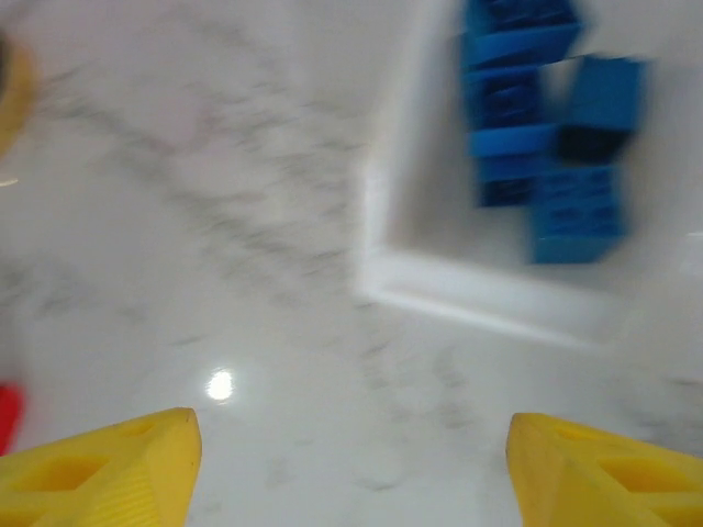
Camera distance of the spot at pixel (x=99, y=197)? Looks like 28.9 cm.
What's the distance to the spot at pixel (x=281, y=233) from the camera position? The depth is 25.1 cm.
What distance is the spot at pixel (x=385, y=408) from the camera at? Maybe 21.1 cm.
how far behind the spot at pixel (x=142, y=401), depth-wise, is the spot at pixel (x=23, y=283)? The spot at pixel (x=23, y=283) sits 4.2 cm further back.
Work out how far the spot at pixel (x=495, y=168) is from the camera's viewpoint. The camera is 19.9 cm from the spot at pixel (x=495, y=168).
Give me the range from the camera to the spot at pixel (x=576, y=64). Close to 20.0 cm.
